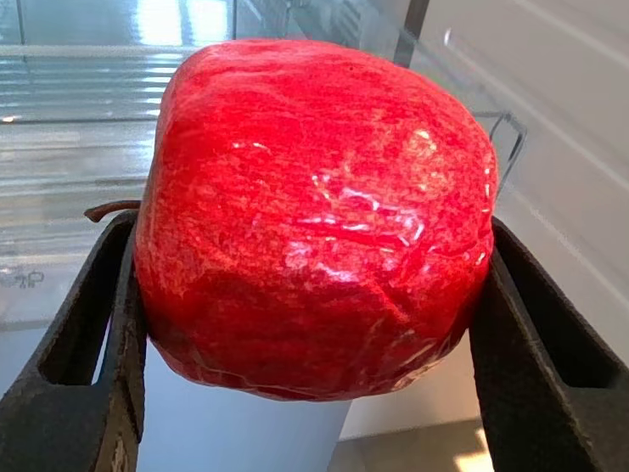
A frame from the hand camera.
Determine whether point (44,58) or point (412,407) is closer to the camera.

Point (44,58) is in front.

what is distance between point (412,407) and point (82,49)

roughly 893 mm

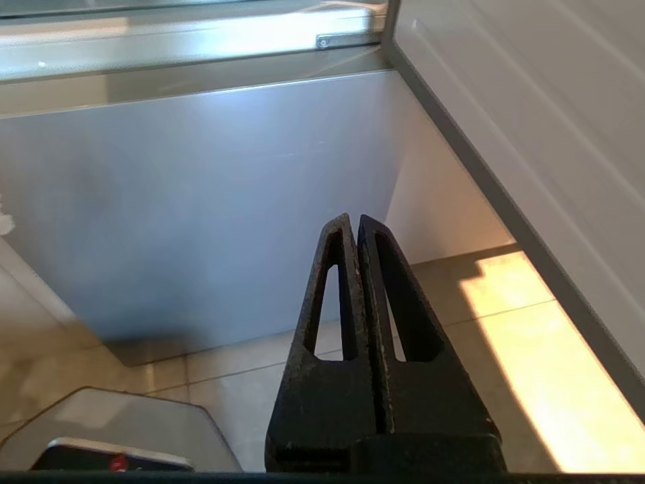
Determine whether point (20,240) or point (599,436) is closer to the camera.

Point (20,240) is in front.

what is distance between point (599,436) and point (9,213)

roughly 1361 mm

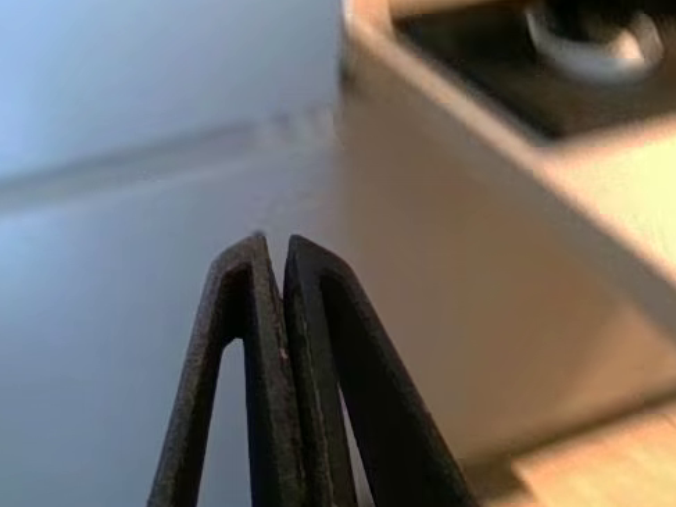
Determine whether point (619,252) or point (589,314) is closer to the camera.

Point (619,252) is in front.

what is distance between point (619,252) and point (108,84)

roughly 383 mm

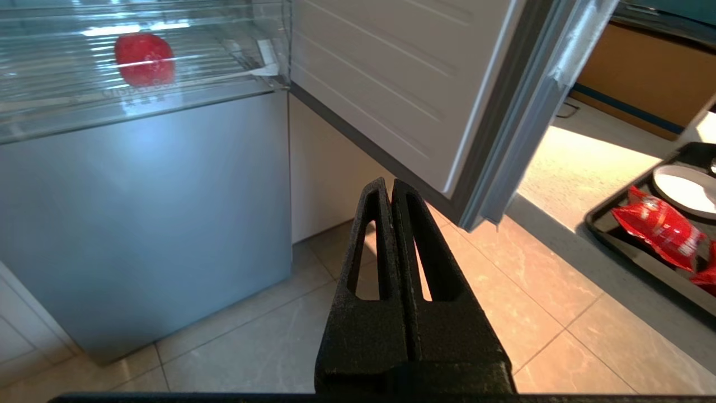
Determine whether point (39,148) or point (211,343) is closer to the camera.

Point (39,148) is in front.

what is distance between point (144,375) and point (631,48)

roughly 1390 mm

